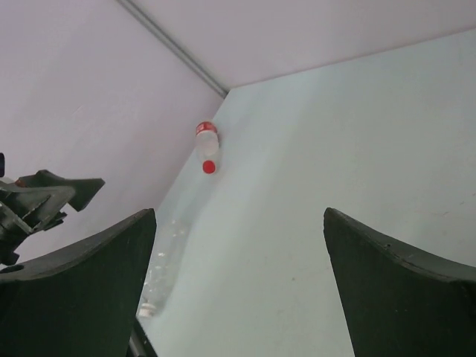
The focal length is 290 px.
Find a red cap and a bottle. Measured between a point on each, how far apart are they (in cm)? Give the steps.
Red cap: pixel (209, 166), depth ≈ 73.0 cm
Bottle: pixel (207, 143), depth ≈ 80.7 cm
Difference in the image plane ≈ 7.1 cm
Depth difference = 80.7 - 73.0 = 7.7 cm
Total distance = √(difference in the image plane² + depth difference²) = √(7.1² + 7.7²) = 10.5 cm
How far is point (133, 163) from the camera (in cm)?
89.0
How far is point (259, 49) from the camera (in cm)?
72.0
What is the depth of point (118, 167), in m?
0.867
